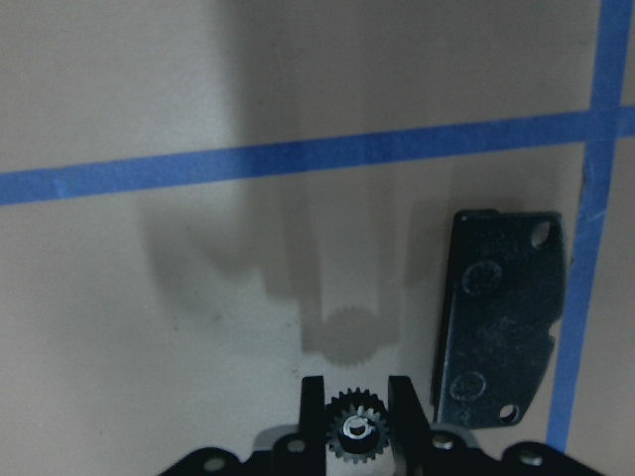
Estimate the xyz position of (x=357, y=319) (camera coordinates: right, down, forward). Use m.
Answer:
(0.014, 0.029, 0.167)

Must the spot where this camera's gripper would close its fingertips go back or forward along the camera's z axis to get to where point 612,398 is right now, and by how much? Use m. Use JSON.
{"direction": "forward", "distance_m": 0.033}

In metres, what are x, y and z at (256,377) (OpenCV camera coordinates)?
(-0.024, 0.052, 0.173)

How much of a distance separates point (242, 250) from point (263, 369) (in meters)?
0.049

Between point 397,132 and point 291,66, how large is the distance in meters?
0.037

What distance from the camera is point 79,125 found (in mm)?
133

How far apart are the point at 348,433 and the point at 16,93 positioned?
0.142 metres

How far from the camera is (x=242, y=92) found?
0.438 feet

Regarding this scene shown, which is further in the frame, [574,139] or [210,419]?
[210,419]

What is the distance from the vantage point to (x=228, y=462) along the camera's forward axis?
10.6 centimetres

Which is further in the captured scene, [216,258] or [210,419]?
[210,419]

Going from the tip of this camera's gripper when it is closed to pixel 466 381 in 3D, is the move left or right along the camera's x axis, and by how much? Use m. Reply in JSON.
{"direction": "right", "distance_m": 0.042}

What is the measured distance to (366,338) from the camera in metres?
0.170

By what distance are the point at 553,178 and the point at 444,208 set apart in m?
0.037

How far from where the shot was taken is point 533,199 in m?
0.155

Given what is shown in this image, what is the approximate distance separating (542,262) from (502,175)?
0.106ft

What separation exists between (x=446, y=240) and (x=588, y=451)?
0.428 feet

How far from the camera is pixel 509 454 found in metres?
0.106

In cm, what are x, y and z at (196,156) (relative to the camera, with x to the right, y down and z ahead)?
(-3.7, -2.5, 13.9)

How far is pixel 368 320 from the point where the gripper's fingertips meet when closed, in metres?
0.029

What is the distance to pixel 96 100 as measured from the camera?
131mm

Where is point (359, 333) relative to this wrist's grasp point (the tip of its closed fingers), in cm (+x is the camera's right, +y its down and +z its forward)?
(0.2, -2.3, 0.9)

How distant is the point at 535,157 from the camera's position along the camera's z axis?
149 millimetres

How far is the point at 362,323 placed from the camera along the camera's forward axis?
16.8 centimetres

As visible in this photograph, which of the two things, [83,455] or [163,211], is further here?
[83,455]
